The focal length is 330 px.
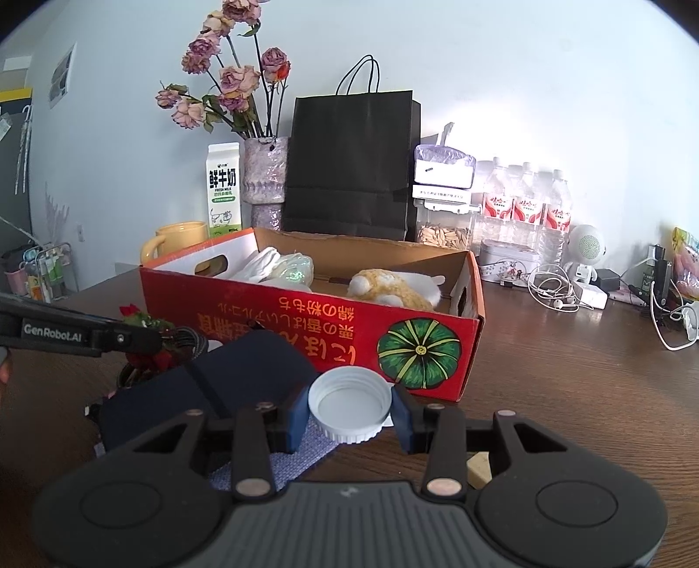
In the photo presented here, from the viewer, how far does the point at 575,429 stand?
199 mm

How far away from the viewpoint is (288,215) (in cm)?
65.7

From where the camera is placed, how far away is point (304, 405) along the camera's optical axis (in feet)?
0.390

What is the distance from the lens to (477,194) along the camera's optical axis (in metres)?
0.584

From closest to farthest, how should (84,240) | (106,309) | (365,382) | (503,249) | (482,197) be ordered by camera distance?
(365,382) → (106,309) → (503,249) → (482,197) → (84,240)

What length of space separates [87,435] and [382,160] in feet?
1.931

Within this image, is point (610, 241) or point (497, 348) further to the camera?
point (610, 241)

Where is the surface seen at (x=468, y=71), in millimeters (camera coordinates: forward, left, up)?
(504, -245, 507)

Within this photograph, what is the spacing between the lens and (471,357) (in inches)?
8.66

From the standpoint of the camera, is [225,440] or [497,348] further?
[497,348]

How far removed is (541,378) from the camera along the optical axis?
0.869ft

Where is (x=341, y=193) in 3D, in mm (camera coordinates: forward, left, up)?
(601, 17, 235)

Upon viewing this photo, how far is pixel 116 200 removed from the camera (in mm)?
1014

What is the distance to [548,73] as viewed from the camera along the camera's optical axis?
438 mm

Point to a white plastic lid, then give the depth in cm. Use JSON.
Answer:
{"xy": [350, 404], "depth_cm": 13.5}

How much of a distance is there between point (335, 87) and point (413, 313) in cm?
65.6

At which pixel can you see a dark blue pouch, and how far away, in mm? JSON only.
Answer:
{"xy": [210, 385], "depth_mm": 172}

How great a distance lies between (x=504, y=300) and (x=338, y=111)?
1.526 feet

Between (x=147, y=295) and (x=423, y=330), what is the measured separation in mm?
280
